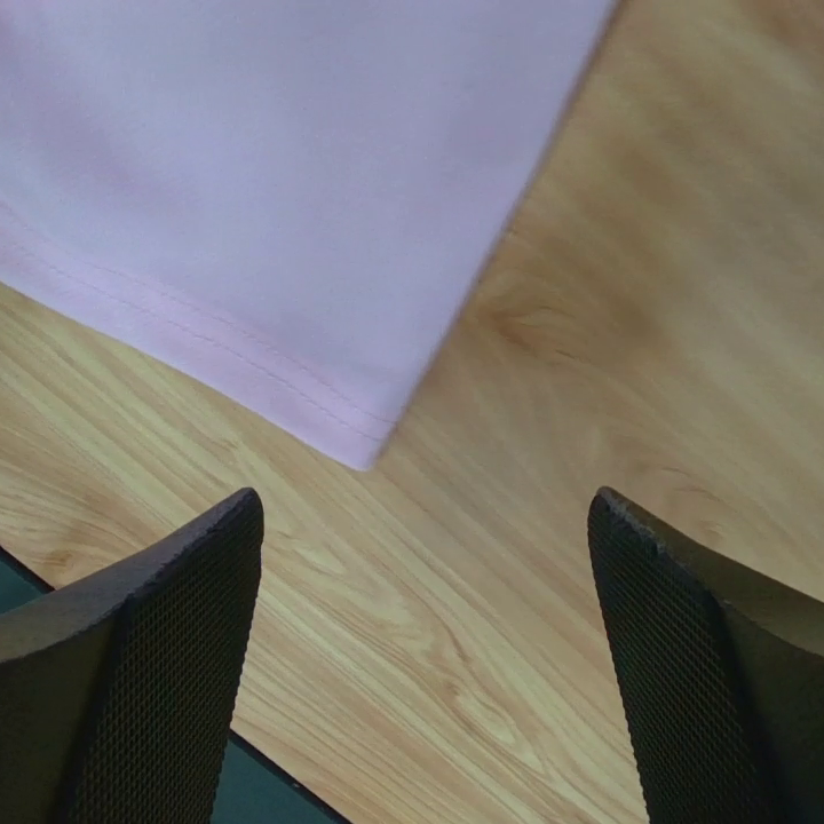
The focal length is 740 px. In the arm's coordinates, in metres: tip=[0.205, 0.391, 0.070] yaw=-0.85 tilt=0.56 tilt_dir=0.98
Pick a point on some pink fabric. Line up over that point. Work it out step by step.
Pink fabric: at (230, 169)
Spot straight below the gripper: (462, 408)
Error right in the image: about -0.058 m
Error up in the image: about 0.061 m
Image right, in the arm's axes = (cos(yaw), sin(yaw)) = (cos(-0.85), sin(-0.85)) = (0.660, -0.751)
Image up, in the arm's axes = (-sin(yaw), cos(yaw)) = (0.751, 0.660)
Move = error right * image right + error up * image up = -0.058 * (0.660, -0.751) + 0.061 * (0.751, 0.660) = (0.008, 0.084) m
Target = tip + move = (0.205, 0.391) + (0.008, 0.084) = (0.213, 0.475) m
Length of the move = sqrt(0.008^2 + 0.084^2) = 0.084 m
Already lined up (within 0.02 m)? 0.084 >= 0.02, so no
